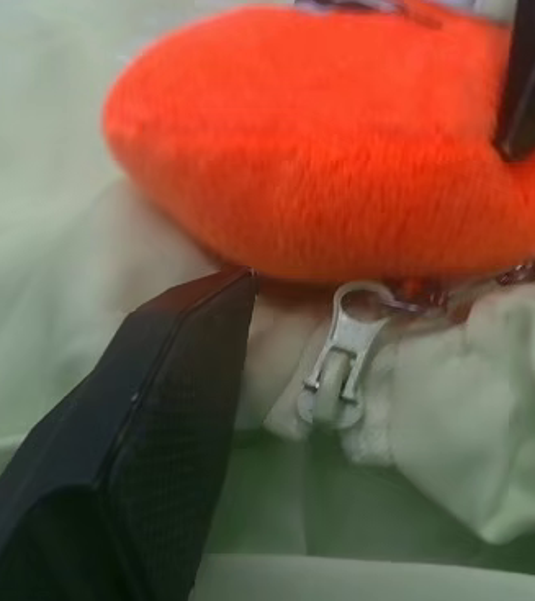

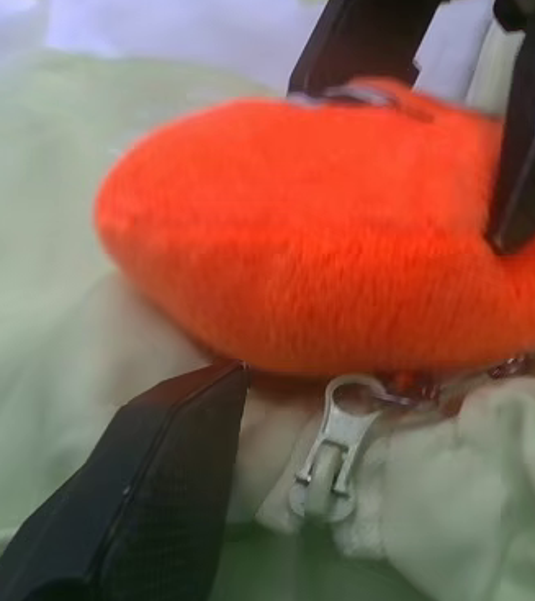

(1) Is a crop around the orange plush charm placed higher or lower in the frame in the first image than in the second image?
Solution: higher
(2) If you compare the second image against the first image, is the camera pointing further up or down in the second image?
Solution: up
